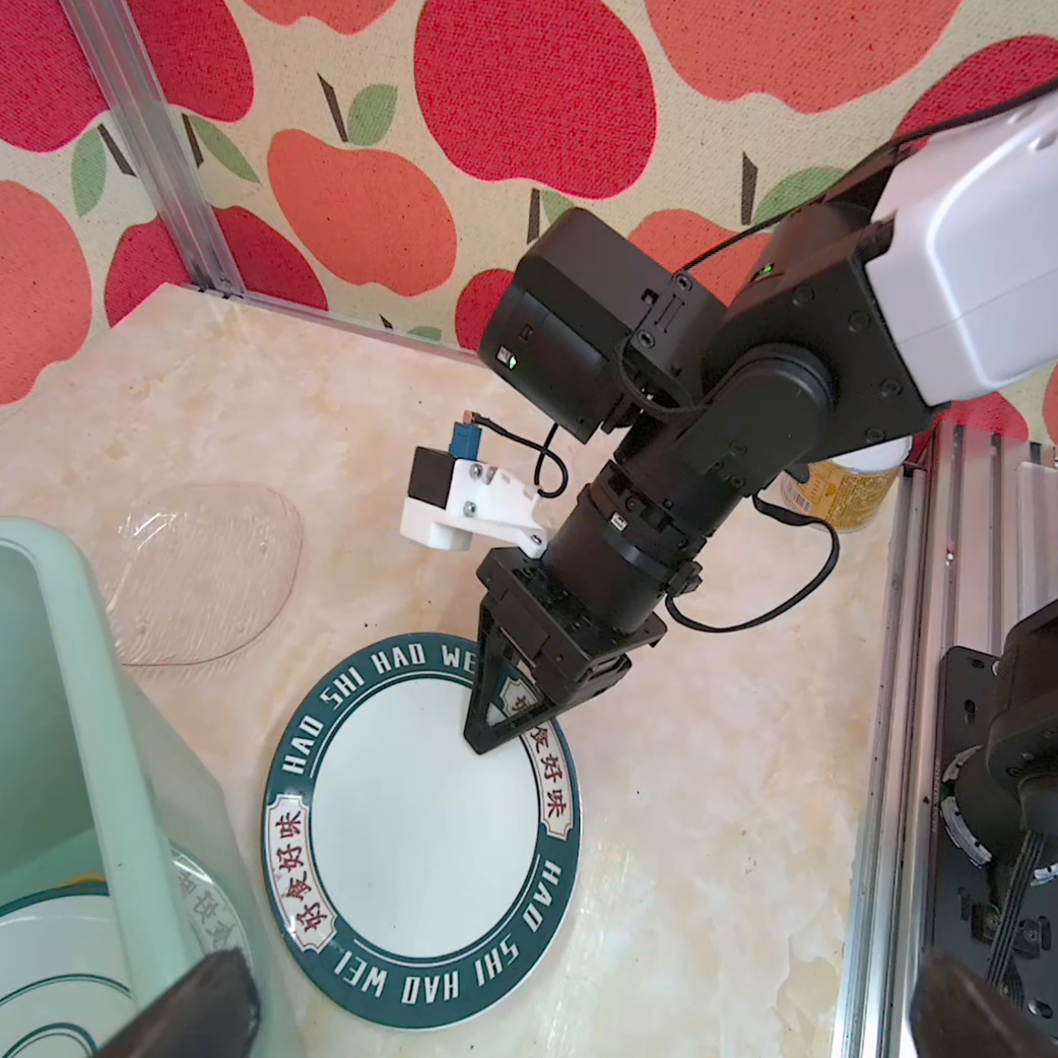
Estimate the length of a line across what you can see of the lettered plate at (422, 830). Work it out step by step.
Actual size ~ 18.7 cm
Opposite edges: (291, 718), (542, 955)
Size in pixels = sqrt((542 - 291)**2 + (955 - 718)**2) = 345 px
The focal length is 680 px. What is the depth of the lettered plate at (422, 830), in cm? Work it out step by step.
Distance from the camera = focal length * actual size / size in pixels = 680 * 18.7 / 345 = 36.9 cm
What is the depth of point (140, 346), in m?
0.619
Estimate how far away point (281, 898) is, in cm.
36.3
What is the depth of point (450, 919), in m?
0.359
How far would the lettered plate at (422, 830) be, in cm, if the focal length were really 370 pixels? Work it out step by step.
Distance from the camera = focal length * actual size / size in pixels = 370 * 18.7 / 345 = 20.1 cm
